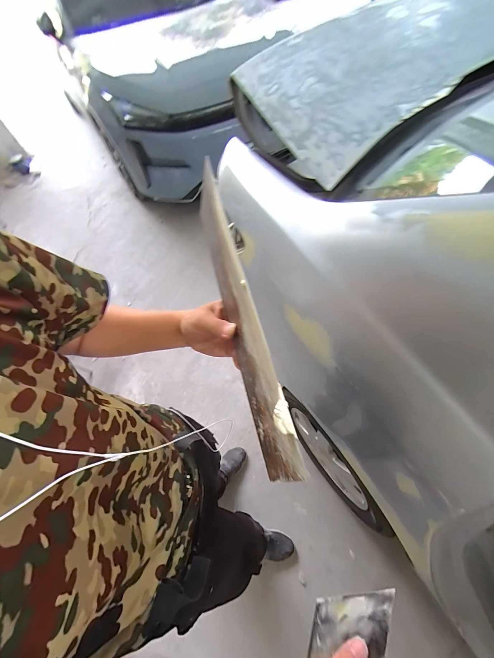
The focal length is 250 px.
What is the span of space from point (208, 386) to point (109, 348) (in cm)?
109.1

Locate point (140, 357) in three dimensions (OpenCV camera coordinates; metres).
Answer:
(-0.649, 0.176, 1.538)

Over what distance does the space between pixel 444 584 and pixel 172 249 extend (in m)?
2.096

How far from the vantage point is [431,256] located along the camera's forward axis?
1.281 ft

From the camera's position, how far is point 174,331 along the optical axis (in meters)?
0.367

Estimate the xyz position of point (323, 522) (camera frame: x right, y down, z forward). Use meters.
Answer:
(0.320, 0.805, 1.053)

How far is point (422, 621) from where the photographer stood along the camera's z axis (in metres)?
0.867

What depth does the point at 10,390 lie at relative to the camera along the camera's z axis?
0.190 meters

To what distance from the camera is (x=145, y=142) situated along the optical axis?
5.432 ft

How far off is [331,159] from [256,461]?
121.7 cm

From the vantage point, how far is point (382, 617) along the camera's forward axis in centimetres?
27.5

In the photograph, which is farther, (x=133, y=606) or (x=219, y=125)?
(x=219, y=125)

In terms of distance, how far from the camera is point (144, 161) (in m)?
1.800

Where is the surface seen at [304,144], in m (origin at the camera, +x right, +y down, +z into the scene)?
(0.121, -0.390, 0.534)

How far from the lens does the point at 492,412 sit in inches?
21.82

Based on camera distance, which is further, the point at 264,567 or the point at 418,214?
the point at 264,567

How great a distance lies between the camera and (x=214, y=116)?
151.4 centimetres

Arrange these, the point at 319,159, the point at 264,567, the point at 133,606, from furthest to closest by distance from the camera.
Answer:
the point at 264,567 → the point at 319,159 → the point at 133,606

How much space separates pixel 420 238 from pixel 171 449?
1.579 ft

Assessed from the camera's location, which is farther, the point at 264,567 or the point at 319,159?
the point at 264,567

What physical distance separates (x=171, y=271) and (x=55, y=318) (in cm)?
174.8

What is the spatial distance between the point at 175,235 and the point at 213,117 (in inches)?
34.11

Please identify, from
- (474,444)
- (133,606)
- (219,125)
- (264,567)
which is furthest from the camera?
(219,125)
